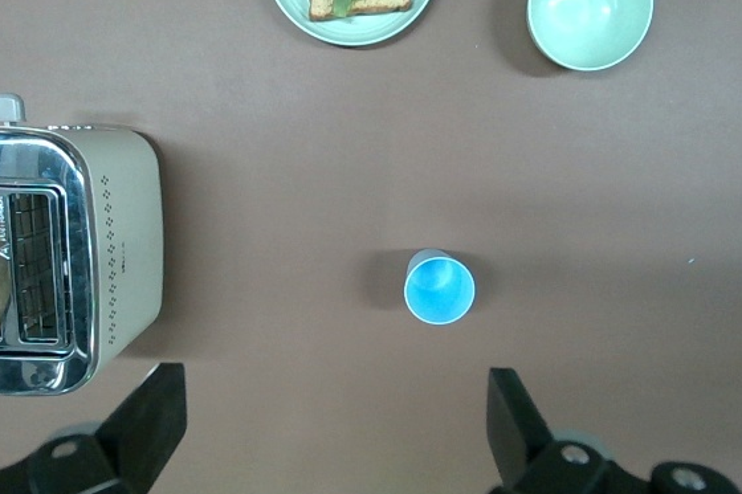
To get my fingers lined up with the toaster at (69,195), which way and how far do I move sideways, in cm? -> left by 25.4
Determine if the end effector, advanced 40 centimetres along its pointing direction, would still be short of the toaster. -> no
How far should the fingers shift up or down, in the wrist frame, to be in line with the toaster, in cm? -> up by 4.3
